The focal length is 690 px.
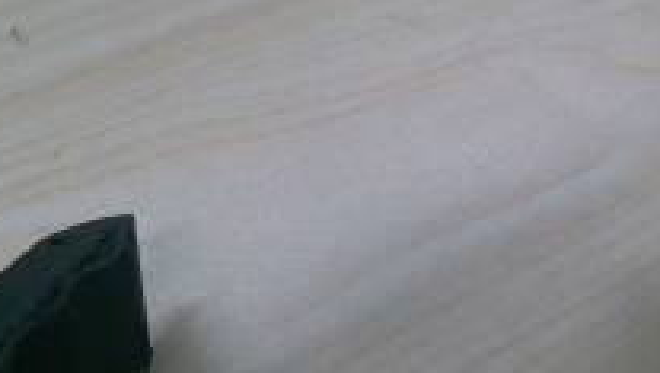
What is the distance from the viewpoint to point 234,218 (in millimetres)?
113

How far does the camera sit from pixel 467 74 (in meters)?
0.125

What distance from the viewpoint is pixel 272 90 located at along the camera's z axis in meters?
0.125

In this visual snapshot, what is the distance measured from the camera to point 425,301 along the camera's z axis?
103 millimetres

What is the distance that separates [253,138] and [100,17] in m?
0.042

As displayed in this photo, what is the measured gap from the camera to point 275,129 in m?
0.121

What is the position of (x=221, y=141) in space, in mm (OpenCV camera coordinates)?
(-18, -7, 120)

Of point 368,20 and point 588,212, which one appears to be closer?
point 588,212

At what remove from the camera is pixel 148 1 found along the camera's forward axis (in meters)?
0.138

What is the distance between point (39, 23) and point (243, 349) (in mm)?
78

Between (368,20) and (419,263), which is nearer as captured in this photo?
(419,263)

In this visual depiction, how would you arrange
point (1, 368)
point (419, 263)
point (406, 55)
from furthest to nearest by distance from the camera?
point (406, 55) → point (419, 263) → point (1, 368)

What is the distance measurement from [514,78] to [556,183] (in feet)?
0.074

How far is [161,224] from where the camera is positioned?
0.370ft

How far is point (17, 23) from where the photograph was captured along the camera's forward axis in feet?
0.449

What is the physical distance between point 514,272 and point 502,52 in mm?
44

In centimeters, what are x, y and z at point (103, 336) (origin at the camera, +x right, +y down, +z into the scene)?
(-2.6, 1.7, 8.1)

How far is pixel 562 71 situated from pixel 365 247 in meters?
0.050

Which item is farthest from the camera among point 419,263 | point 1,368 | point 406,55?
point 406,55

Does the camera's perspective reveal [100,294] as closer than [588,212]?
Yes

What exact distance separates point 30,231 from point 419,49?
7.4 cm

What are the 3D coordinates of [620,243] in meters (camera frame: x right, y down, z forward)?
(0.046, 0.009, 0.106)

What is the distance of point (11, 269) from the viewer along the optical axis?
7.9 centimetres
